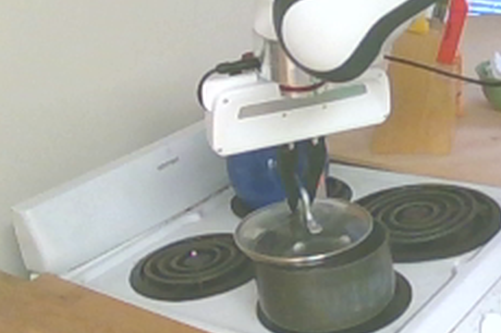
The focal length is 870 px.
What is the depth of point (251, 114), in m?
0.884
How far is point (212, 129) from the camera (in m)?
0.875
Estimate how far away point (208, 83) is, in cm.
86.2
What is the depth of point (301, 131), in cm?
91.3
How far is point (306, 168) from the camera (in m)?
0.949
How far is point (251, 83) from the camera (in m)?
0.867
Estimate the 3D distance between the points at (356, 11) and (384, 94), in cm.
23.9
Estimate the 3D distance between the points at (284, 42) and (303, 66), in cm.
2.6
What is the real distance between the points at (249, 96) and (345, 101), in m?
0.106
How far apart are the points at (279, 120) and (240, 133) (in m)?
0.043
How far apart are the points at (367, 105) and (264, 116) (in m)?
0.114
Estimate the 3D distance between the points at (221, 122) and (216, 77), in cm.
4.6
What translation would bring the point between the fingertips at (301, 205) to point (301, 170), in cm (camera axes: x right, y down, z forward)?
0.1, -3.9, -2.5
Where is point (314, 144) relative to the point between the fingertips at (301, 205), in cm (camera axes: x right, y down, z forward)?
1.6, -6.7, -5.1
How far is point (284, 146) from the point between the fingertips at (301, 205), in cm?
9.2
